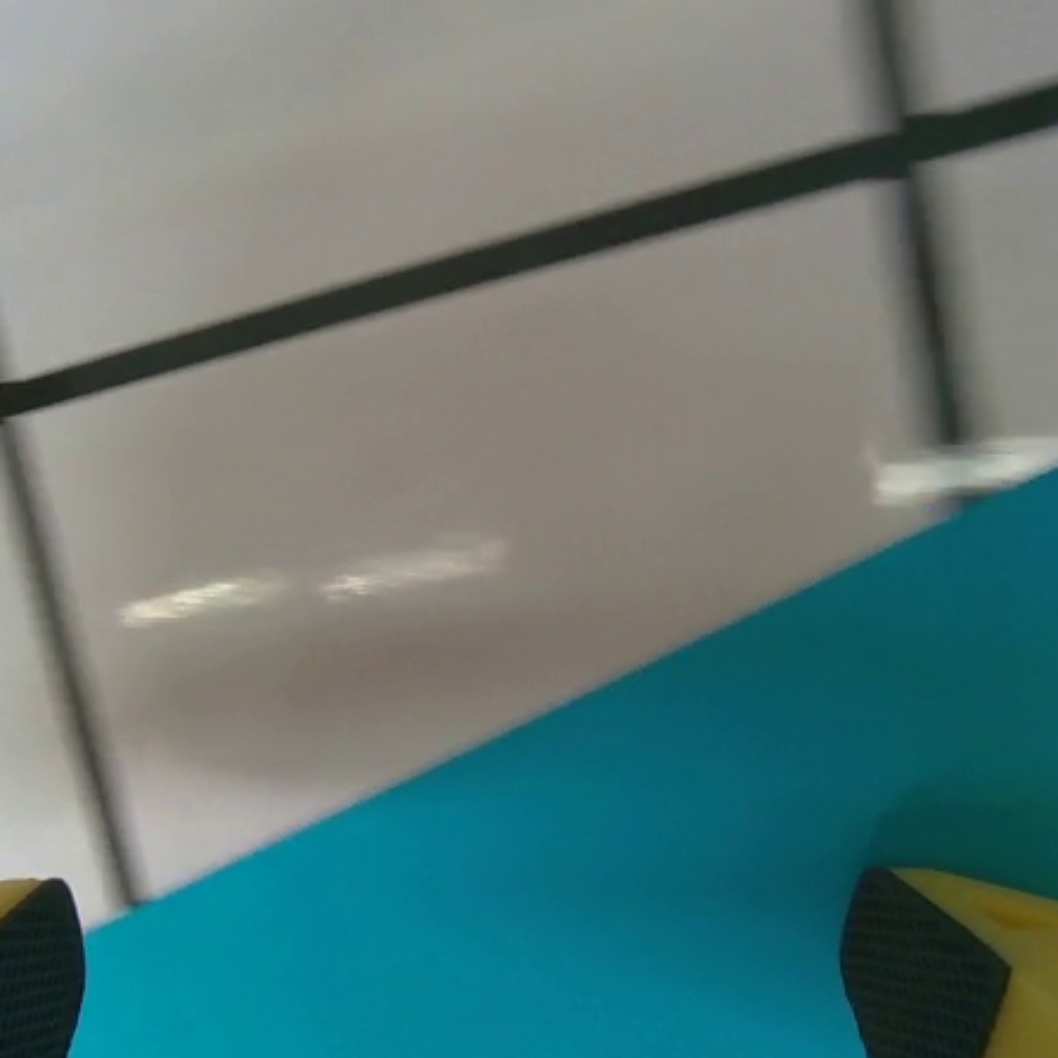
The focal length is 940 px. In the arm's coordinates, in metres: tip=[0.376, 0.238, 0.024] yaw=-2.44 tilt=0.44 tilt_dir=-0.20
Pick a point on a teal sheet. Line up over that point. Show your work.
Teal sheet: pixel (571, 933)
Going straight down, the gripper lands at: (492, 871)
Offset right in the image ≈ 0.009 m
Offset up in the image ≈ -0.006 m
Image right, in the arm's axes = (cos(yaw), sin(yaw)) = (cos(-2.44), sin(-2.44)) = (-0.764, -0.645)
Image up, in the arm's axes = (-sin(yaw), cos(yaw)) = (0.645, -0.764)
Move = offset right × image right + offset up × image up = 0.009 × (-0.764, -0.645) + (-0.006) × (0.645, -0.764) = (-0.011, -0.001) m
Goal = tip + move = (0.376, 0.238) + (-0.011, -0.001) = (0.365, 0.237) m
Distance to move = √((-0.011)² + (-0.001)²) = 0.011 m
Lined up already (within 0.02 m)? 0.011 < 0.02, so yes
